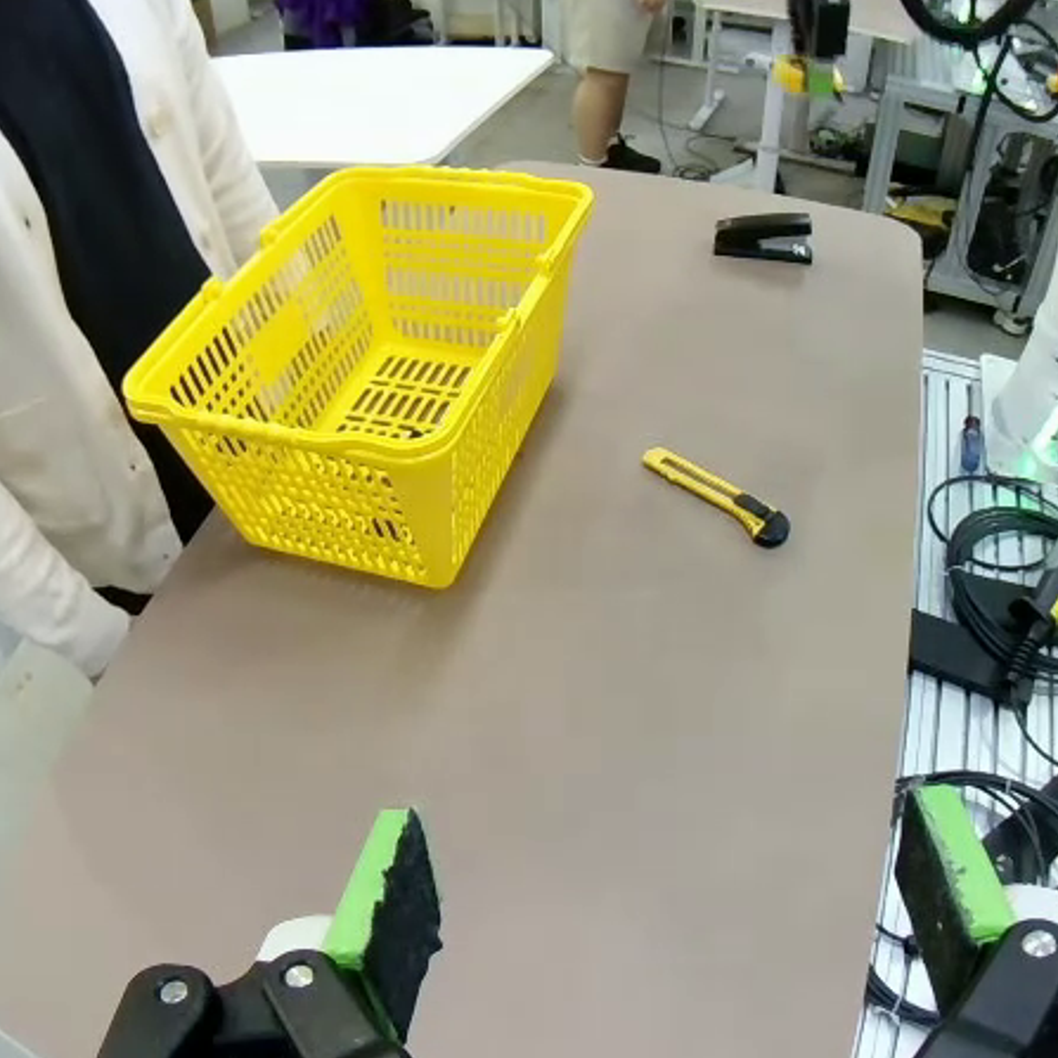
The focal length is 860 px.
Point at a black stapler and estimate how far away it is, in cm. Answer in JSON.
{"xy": [746, 237], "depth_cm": 95.9}
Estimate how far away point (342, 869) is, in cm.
50.7
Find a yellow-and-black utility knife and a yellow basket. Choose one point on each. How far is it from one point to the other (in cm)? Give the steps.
Yellow-and-black utility knife: pixel (768, 524), depth ≈ 69.0 cm
Yellow basket: pixel (351, 386), depth ≈ 78.2 cm
Offset in the image plane ≈ 40.3 cm
Depth offset = 78.2 - 69.0 = 9.2 cm
Straight-line distance = sqrt(offset in the image plane^2 + depth offset^2) = sqrt(40.3^2 + 9.2^2) = 41.3 cm
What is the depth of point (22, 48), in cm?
42.5
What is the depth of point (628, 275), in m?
0.938
